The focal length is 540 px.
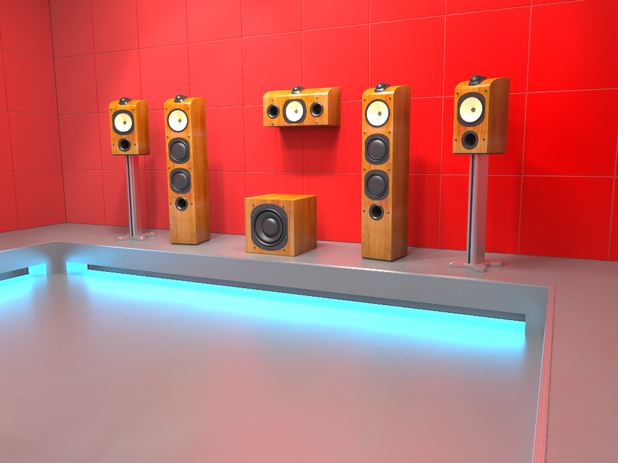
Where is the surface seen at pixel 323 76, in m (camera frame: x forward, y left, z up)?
(3.77, -0.10, 1.10)

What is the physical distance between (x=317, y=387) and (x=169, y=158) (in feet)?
7.37

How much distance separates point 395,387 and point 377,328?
0.69 m

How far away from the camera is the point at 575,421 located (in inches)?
52.2

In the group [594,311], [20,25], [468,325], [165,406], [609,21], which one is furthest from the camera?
[20,25]

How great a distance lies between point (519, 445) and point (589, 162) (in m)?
2.08

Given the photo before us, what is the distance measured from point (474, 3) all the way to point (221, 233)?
2.46m

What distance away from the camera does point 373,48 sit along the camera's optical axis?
3.59 metres

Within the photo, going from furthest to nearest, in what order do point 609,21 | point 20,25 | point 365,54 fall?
1. point 20,25
2. point 365,54
3. point 609,21

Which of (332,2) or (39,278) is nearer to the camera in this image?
(332,2)

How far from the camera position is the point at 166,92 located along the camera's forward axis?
437cm

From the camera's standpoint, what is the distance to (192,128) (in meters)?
3.69

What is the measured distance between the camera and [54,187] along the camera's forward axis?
4.93m

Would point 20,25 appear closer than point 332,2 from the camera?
No

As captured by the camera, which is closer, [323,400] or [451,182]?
[323,400]

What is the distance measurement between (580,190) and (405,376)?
5.87 ft

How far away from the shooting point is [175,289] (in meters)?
3.57

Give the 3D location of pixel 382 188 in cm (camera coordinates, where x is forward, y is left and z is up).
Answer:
(315, -43, 25)

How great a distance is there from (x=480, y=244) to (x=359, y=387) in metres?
1.33

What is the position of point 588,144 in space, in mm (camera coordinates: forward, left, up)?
(3135, -1639, 507)

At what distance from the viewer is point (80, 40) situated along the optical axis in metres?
4.68

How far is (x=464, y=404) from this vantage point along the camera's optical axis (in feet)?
6.38

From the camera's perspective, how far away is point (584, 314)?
2.16 metres
